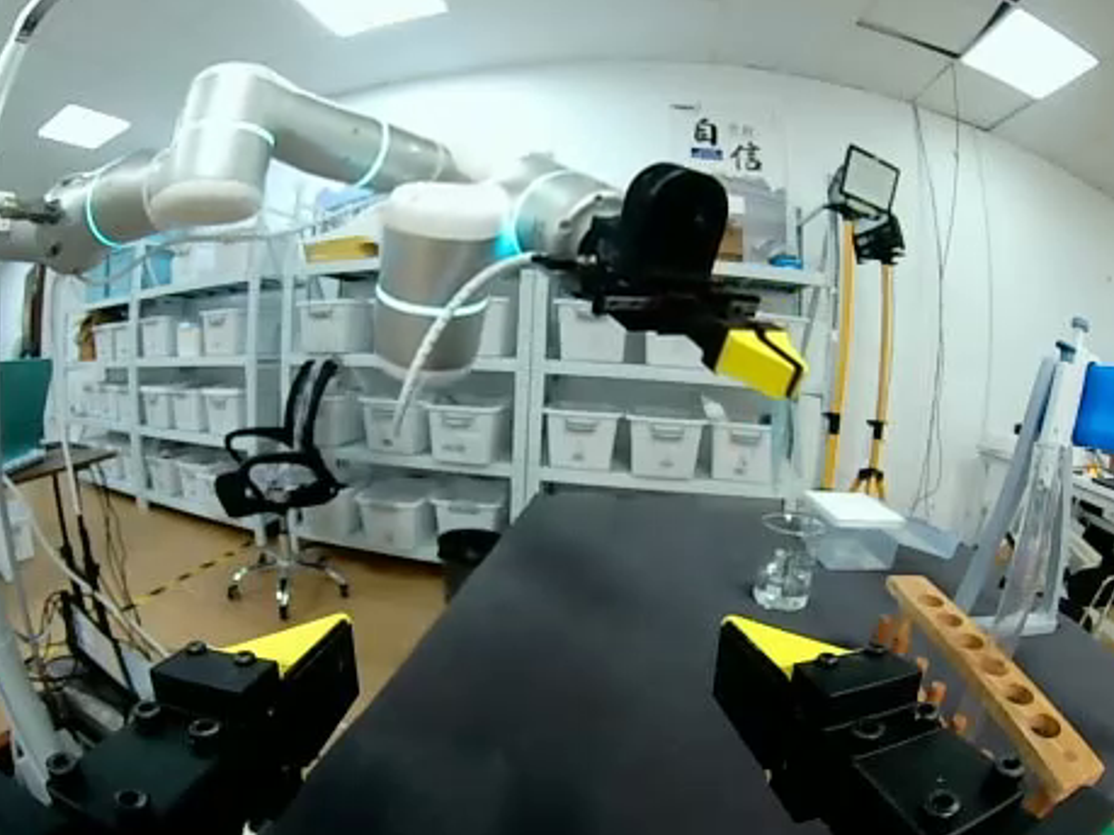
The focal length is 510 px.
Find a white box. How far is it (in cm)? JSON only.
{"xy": [581, 433], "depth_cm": 194.9}
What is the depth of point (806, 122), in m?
2.000
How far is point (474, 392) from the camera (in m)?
2.349
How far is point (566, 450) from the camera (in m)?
1.982
